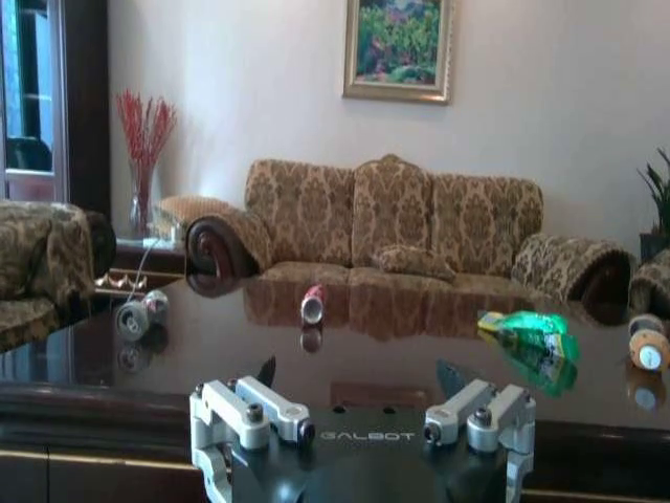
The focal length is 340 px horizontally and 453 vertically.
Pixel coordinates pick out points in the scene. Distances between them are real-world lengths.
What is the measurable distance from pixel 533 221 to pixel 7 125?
352.4cm

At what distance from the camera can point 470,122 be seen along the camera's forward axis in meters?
2.583

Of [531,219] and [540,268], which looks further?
[531,219]

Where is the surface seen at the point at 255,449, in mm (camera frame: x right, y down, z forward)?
(-31, 55, 128)

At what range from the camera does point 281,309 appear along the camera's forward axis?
945 mm

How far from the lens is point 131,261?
1.842 m

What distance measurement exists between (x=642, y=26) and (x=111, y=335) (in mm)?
3567

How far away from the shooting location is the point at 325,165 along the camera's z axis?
8.587 ft

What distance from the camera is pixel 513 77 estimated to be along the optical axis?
100.57 inches

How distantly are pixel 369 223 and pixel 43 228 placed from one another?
167.6 centimetres

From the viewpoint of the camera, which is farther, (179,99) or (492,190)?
(179,99)

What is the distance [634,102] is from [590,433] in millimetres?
2976

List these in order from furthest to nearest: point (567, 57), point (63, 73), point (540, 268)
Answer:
point (567, 57) → point (63, 73) → point (540, 268)

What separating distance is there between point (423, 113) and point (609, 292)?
1.488 m

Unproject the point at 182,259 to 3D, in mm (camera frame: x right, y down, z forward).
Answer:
(-844, 21, 1830)

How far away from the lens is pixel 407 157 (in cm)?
260.4

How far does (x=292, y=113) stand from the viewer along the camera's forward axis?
259.5 cm

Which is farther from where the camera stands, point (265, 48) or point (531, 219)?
point (265, 48)

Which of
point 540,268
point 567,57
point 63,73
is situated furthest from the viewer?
point 567,57

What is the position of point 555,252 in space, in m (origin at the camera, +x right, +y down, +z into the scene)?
(1.228, -0.008, 1.907)

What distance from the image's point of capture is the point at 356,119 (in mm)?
2594

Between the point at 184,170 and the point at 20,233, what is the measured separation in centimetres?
155.2

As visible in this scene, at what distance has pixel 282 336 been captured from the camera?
75.5 cm
